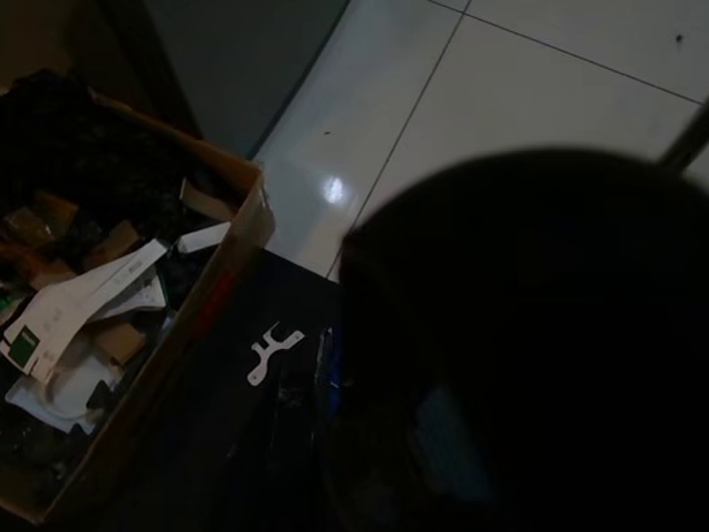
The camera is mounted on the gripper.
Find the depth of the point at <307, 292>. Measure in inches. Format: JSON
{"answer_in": 32.0}
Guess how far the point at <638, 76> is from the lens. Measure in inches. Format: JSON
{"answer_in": 36.6}
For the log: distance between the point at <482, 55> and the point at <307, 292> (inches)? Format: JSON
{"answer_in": 20.3}
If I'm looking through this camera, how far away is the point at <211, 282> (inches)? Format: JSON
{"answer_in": 26.5}
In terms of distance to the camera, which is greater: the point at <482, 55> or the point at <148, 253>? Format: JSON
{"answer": "point at <482, 55>"}
